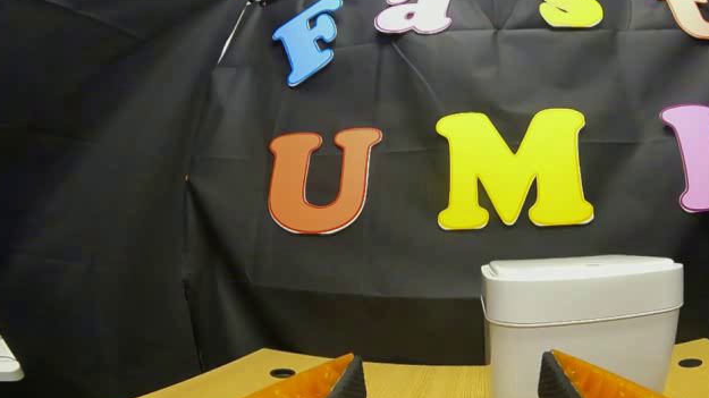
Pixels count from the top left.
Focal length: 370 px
farther of the spot at pixel [305, 186] and the pale desktop garbage bin near [583, 322] = spot at pixel [305, 186]
the spot at pixel [444, 175] distance to camera (centimetres) = 74.6
the pale desktop garbage bin near [583, 322] / the spot at pixel [553, 151] distance (centimetres) = 55.4
the spot at pixel [431, 288] depth (from camera) (centimetres) = 68.8
the spot at pixel [610, 220] z-depth (centimetres) = 59.8
depth at the spot at pixel [617, 217] (centimetres) = 59.3
